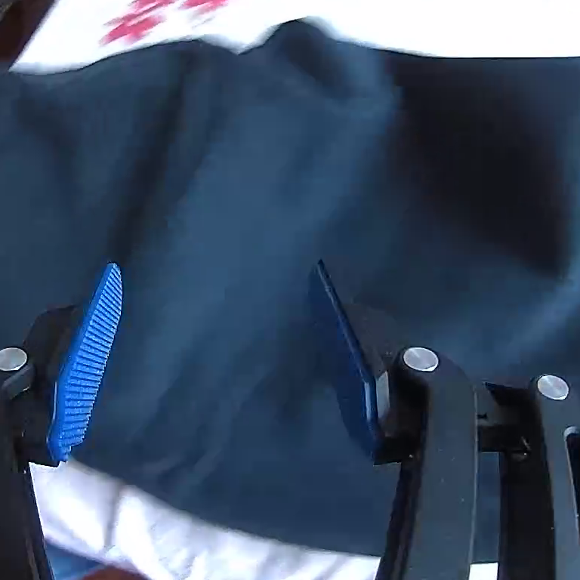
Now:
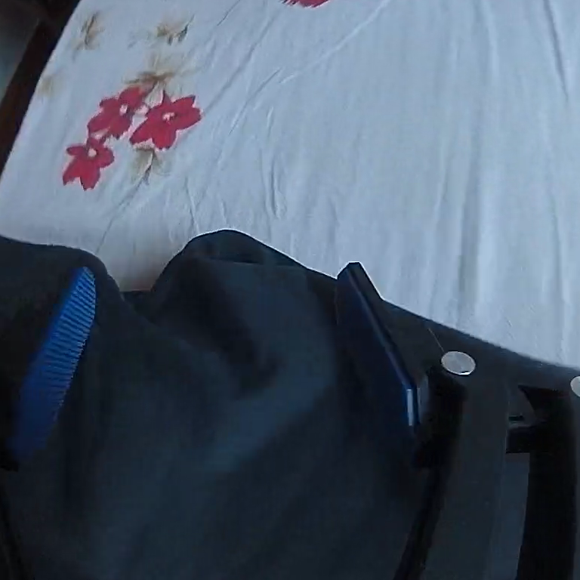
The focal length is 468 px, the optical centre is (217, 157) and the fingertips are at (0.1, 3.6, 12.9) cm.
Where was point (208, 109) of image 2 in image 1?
out of view
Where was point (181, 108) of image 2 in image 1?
out of view
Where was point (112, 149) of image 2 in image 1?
[159, 15]
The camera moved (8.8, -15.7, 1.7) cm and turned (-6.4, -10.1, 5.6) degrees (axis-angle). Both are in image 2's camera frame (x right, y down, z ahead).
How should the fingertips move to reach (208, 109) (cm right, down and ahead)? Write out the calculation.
Same point in image 1: out of view, so can't triangulate
Depth: about 33.3 cm
Right of the camera = (x - centre x) * depth / focal length = (208 - 217) * 33.3 / 468 = -0.6 cm
Down from the camera = (y - centre y) * depth / focal length = (109 - 157) * 33.3 / 468 = -3.4 cm
From the fingertips = (right, down, depth) - fingertips = (-0.6, -3.4, 33.3) - (0.1, 3.6, 12.9) = (-0.7, -7.0, 20.4) cm
Between the fingers? no
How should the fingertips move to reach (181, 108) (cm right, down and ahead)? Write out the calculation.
Same point in image 1: out of view, so can't triangulate
Depth: about 34.7 cm
Right of the camera = (x - centre x) * depth / focal length = (181 - 217) * 34.7 / 468 = -2.7 cm
Down from the camera = (y - centre y) * depth / focal length = (108 - 157) * 34.7 / 468 = -3.6 cm
From the fingertips = (right, down, depth) - fingertips = (-2.7, -3.6, 34.7) - (0.1, 3.6, 12.9) = (-2.8, -7.2, 21.8) cm
Between the fingers? no
